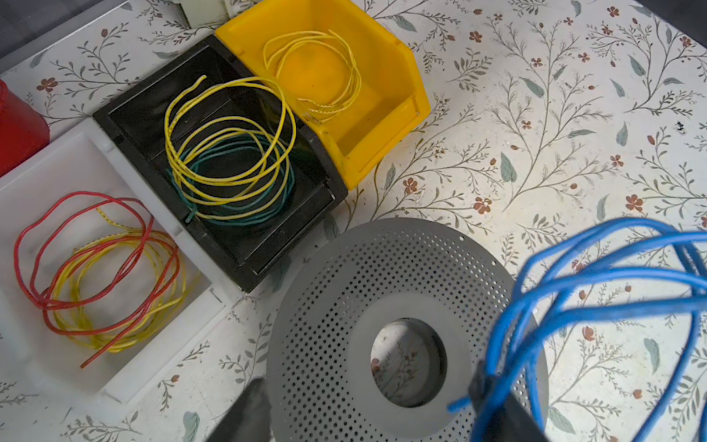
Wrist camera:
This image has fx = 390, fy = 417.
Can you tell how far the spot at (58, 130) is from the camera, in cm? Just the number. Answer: 40.6
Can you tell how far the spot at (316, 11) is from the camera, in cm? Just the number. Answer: 40.3
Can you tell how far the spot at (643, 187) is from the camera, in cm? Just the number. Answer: 40.3
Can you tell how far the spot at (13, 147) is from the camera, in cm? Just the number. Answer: 36.3
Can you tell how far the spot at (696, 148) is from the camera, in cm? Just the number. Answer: 41.8
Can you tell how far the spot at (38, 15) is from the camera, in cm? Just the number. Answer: 44.7
